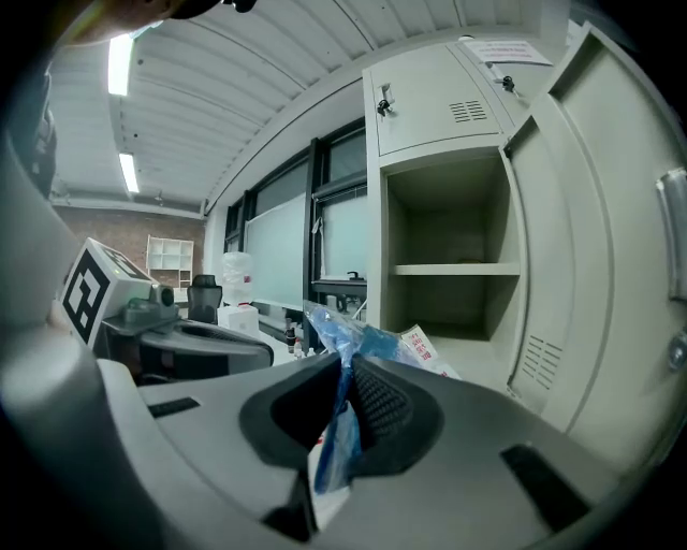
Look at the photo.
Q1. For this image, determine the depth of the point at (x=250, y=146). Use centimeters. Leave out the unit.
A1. 167.8

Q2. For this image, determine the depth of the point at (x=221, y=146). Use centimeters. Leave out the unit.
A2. 158.4

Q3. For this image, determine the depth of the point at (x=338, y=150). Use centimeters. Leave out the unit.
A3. 146.2

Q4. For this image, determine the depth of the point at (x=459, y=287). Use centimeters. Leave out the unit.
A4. 56.0

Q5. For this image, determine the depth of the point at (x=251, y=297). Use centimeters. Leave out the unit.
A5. 134.0

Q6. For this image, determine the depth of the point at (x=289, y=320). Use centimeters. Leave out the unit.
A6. 181.2

